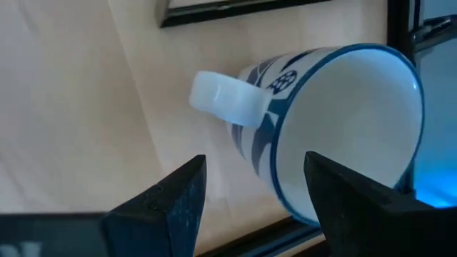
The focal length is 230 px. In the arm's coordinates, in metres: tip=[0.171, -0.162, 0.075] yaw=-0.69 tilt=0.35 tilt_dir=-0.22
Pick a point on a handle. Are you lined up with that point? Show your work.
Handle: at (224, 96)
Spot straight below the gripper: (251, 168)
Error right in the image ≈ -0.012 m
Error up in the image ≈ 0.034 m
Image right, in the arm's axes = (cos(yaw), sin(yaw)) = (cos(-0.69), sin(-0.69)) = (0.771, -0.637)
Image up, in the arm's axes = (-sin(yaw), cos(yaw)) = (0.637, 0.771)
Move = error right * image right + error up * image up = -0.012 * (0.771, -0.637) + 0.034 * (0.637, 0.771) = (0.012, 0.034) m
Goal = tip + move = (0.171, -0.162) + (0.012, 0.034) = (0.183, -0.128) m
Distance to move = sqrt(0.012^2 + 0.034^2) = 0.036 m
Lined up (within 0.02 m)? 0.036 >= 0.02, so no
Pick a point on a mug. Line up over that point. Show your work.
Mug: at (272, 102)
Spot straight below the gripper: (251, 168)
Error right in the image ≈ 0.007 m
Error up in the image ≈ 0.031 m
Image right, in the arm's axes = (cos(yaw), sin(yaw)) = (cos(-0.69), sin(-0.69)) = (0.771, -0.637)
Image up, in the arm's axes = (-sin(yaw), cos(yaw)) = (0.637, 0.771)
Move = error right * image right + error up * image up = 0.007 * (0.771, -0.637) + 0.031 * (0.637, 0.771) = (0.025, 0.019) m
Goal = tip + move = (0.171, -0.162) + (0.025, 0.019) = (0.196, -0.143) m
Distance to move = sqrt(0.025^2 + 0.019^2) = 0.031 m
Lined up before the move (within 0.02 m)? 0.031 >= 0.02, so no
